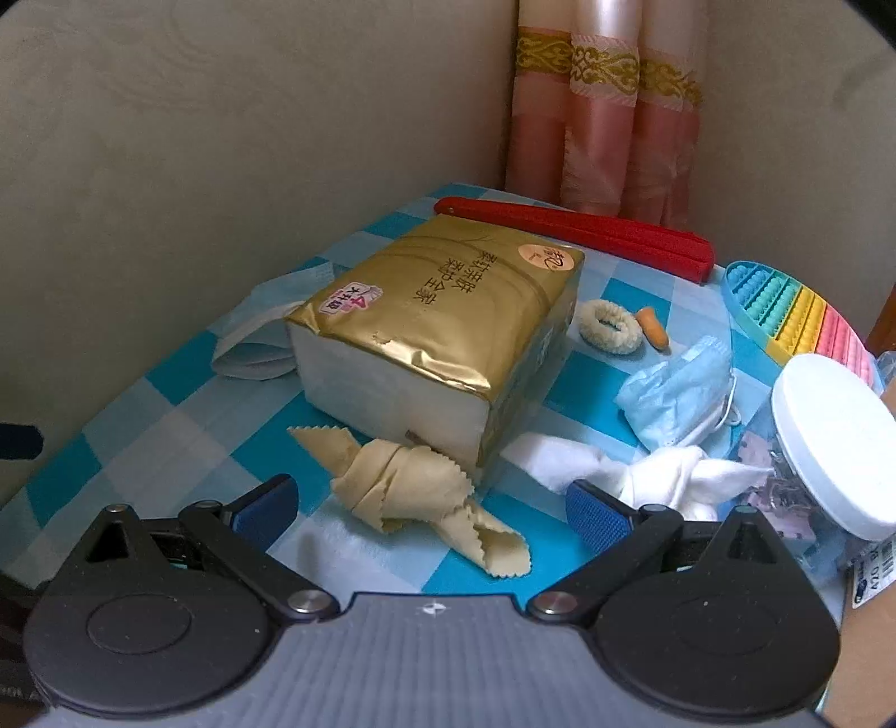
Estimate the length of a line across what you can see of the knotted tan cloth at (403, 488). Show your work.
Real size ≈ 9.1 cm
Edges: (306, 450), (522, 536)
Apparent size = √((522 - 306)² + (536 - 450)²) = 232 px
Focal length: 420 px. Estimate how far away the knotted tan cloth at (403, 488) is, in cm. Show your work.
Depth = focal length · real size / apparent size = 420 · 9.1 / 232 = 16.5 cm
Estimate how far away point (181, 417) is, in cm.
20.3
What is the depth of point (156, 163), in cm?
17.8
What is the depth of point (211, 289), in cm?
25.9
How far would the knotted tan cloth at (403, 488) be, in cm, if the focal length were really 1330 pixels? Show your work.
Depth = focal length · real size / apparent size = 1330 · 9.1 / 232 = 52.2 cm
